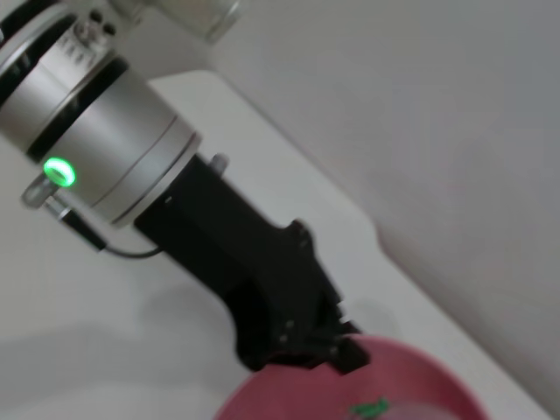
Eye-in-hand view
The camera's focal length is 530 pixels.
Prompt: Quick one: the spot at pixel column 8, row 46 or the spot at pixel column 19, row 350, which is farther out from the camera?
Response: the spot at pixel column 19, row 350

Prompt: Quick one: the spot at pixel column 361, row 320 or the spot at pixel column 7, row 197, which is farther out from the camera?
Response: the spot at pixel column 7, row 197

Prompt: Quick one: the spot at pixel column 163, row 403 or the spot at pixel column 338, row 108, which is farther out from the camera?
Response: the spot at pixel column 338, row 108

